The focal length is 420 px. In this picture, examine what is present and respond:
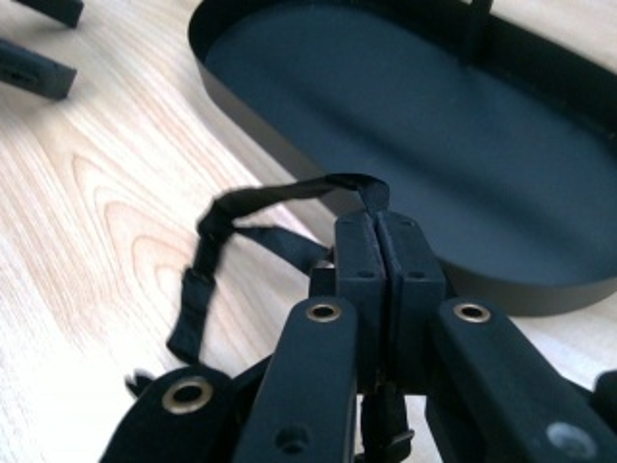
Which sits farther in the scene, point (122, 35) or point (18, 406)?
point (122, 35)

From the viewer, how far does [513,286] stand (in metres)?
0.145

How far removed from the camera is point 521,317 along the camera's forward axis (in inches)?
6.54

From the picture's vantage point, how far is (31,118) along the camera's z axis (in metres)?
0.267

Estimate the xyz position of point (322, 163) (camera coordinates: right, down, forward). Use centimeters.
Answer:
(0.8, -3.6, 22.4)

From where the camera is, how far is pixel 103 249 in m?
0.206

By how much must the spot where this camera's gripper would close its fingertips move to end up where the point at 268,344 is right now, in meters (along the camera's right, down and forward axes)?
(-0.033, 0.039, 0.060)

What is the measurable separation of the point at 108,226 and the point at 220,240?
0.191 ft

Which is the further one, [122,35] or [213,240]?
[122,35]

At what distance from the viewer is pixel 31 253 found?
208 mm

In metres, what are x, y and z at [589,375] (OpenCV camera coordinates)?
(0.108, 0.055, 0.153)

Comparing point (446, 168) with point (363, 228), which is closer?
point (363, 228)

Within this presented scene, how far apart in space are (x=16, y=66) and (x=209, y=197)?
0.140m

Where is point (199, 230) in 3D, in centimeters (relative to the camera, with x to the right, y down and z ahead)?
(-5.2, 0.0, 20.7)

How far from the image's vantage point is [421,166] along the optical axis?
0.709 feet

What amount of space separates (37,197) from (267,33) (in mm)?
180

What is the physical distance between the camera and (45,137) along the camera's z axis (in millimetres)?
256

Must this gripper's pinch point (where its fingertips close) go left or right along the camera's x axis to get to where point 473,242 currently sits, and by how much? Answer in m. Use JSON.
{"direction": "right", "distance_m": 0.059}

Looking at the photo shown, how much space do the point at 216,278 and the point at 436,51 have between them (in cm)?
20.6

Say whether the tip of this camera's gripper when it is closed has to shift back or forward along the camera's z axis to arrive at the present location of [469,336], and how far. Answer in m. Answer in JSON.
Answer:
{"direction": "back", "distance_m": 0.047}

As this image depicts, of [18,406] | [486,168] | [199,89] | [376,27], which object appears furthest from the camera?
[376,27]

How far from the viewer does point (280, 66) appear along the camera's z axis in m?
0.275

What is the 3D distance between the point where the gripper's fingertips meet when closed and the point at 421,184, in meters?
0.111

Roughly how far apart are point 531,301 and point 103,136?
24.2 cm

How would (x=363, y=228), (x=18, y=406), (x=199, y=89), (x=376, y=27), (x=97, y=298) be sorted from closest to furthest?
1. (x=363, y=228)
2. (x=18, y=406)
3. (x=97, y=298)
4. (x=199, y=89)
5. (x=376, y=27)

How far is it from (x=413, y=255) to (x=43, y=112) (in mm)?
272

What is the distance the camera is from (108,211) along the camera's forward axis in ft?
0.719
